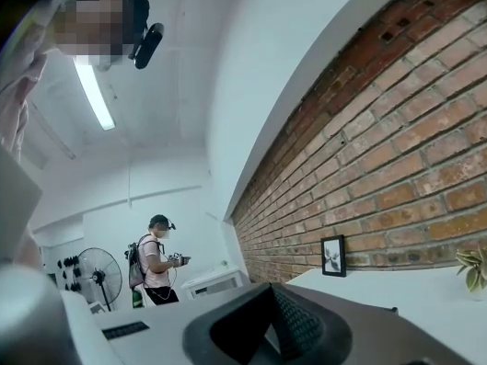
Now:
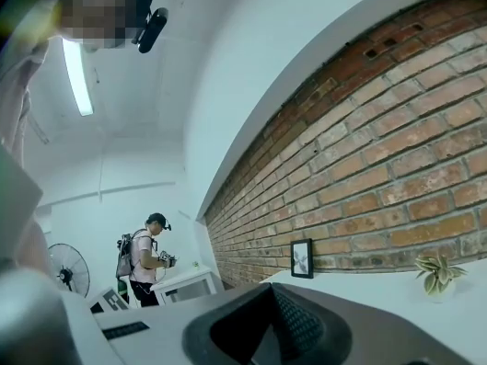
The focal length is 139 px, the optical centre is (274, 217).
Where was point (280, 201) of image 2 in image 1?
[308, 197]
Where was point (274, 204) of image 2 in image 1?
[302, 201]
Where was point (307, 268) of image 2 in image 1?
[339, 265]
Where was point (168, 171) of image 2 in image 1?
[194, 175]
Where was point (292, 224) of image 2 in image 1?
[322, 221]
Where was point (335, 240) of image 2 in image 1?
[369, 235]
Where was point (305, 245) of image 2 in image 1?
[336, 241]
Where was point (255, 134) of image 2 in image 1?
[277, 131]
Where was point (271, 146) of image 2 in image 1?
[294, 142]
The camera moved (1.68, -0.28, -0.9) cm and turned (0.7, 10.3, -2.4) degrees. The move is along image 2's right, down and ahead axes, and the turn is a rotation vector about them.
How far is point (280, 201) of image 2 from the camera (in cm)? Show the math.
In image 1: (308, 197)
Lens distortion: small
Corrected for the turn = (308, 197) rotated by (-0.7, -10.3, 2.4) degrees = (283, 200)
Disparity in x = 283 - 280 = 3 px, too small to triangulate
Depth: about 64.0 cm
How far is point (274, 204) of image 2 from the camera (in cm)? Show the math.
In image 1: (302, 201)
Lens distortion: small
Corrected for the turn = (302, 201) rotated by (-0.7, -10.3, 2.4) degrees = (277, 204)
Disparity in x = 277 - 274 = 3 px, too small to triangulate
Depth: about 67.6 cm
